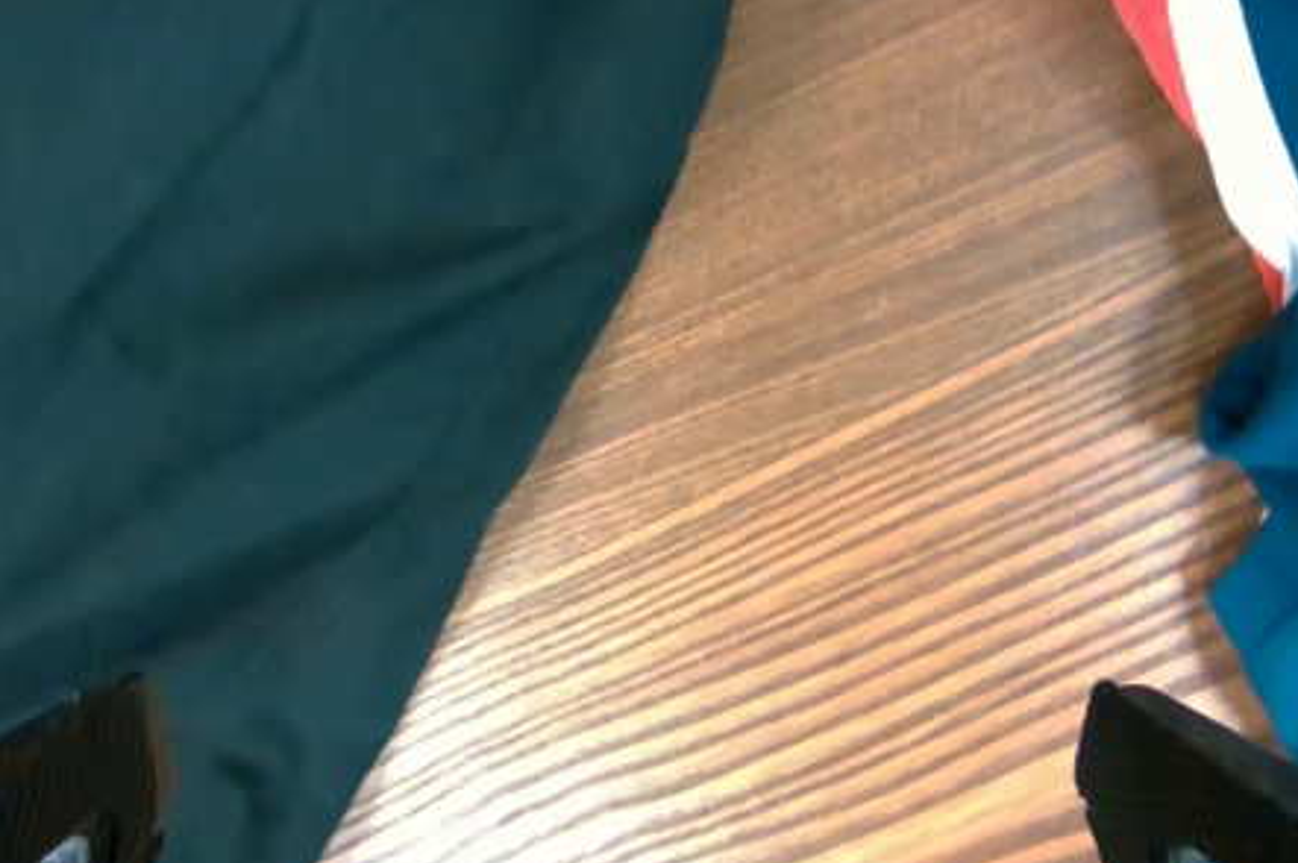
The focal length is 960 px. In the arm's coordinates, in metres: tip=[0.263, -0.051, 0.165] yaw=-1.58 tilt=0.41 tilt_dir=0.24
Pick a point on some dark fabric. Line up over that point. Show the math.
Dark fabric: at (198, 159)
Spot straight below the gripper: (711, 481)
Offset right in the image ≈ -0.156 m
Offset up in the image ≈ 0.094 m
Image right, in the arm's axes = (cos(yaw), sin(yaw)) = (cos(-1.58), sin(-1.58)) = (-0.009, -1.000)
Image up, in the arm's axes = (-sin(yaw), cos(yaw)) = (1.000, -0.009)
Move = offset right × image right + offset up × image up = -0.156 × (-0.009, -1.000) + 0.094 × (1.000, -0.009) = (0.095, 0.155) m
New position = tip + move = (0.263, -0.051) + (0.095, 0.155) = (0.358, 0.104) m
Distance to move = √(0.095² + 0.155²) = 0.182 m
Already lined up (within 0.02 m)? 0.182 ≥ 0.02, so no
